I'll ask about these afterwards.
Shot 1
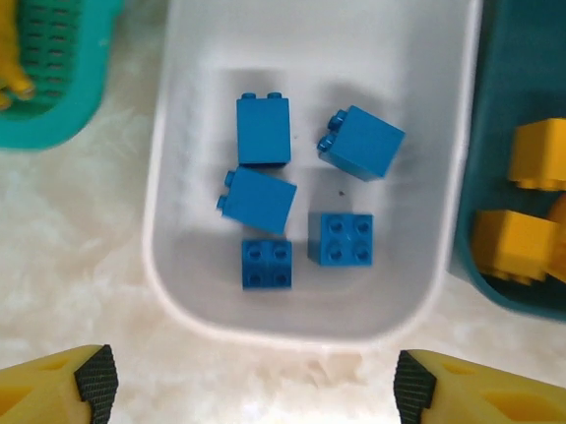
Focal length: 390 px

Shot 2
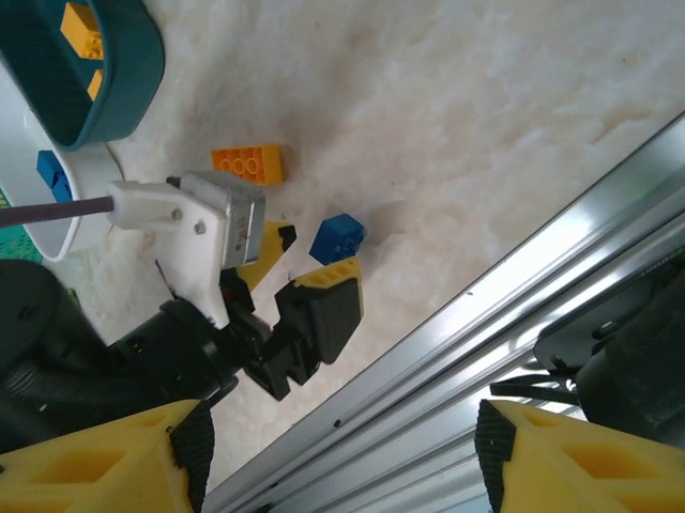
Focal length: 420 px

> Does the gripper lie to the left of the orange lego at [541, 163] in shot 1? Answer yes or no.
yes
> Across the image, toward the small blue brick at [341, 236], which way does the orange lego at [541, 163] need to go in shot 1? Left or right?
left
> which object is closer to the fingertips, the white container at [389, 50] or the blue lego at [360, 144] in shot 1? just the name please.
the blue lego
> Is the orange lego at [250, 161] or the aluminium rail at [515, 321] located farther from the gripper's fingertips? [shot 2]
the orange lego
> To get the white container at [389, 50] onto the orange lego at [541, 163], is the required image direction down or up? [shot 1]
down
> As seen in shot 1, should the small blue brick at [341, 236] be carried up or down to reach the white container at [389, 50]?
up
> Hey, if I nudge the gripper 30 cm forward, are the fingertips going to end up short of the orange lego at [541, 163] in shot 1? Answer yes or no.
no
